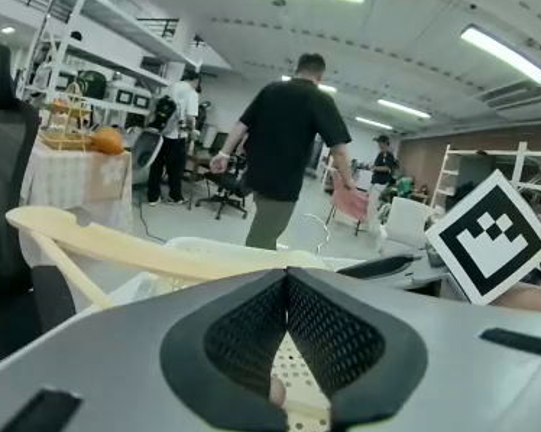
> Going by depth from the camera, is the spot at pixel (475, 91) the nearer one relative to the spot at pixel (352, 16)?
no
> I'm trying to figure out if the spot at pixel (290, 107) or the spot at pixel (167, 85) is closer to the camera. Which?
the spot at pixel (290, 107)
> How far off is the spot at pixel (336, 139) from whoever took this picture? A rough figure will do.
1.0 m
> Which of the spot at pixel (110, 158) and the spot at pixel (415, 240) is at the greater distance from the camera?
the spot at pixel (415, 240)
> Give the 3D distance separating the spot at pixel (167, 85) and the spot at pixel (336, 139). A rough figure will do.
2.5 m
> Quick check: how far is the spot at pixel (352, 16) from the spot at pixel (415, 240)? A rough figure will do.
2.8 m
